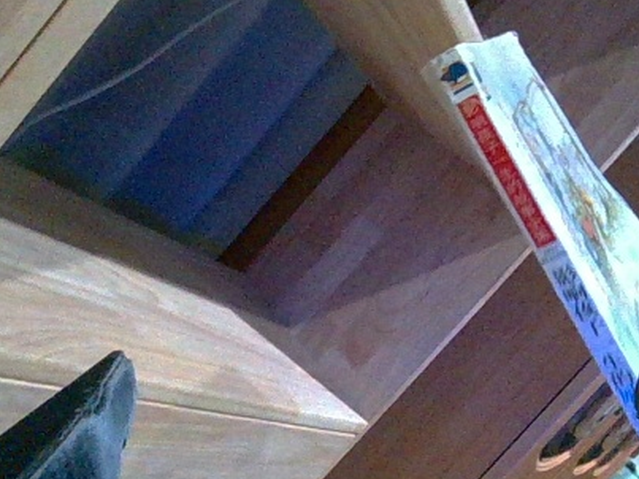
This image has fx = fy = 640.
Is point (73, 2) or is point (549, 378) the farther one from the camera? point (549, 378)
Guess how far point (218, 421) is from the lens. 529 mm
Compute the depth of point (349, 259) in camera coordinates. 830 mm
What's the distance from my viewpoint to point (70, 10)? 257 mm
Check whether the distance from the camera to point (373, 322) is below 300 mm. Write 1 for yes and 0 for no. 0
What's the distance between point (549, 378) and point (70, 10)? 725 mm
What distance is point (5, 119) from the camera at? 267 mm
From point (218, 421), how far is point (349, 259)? 349 mm
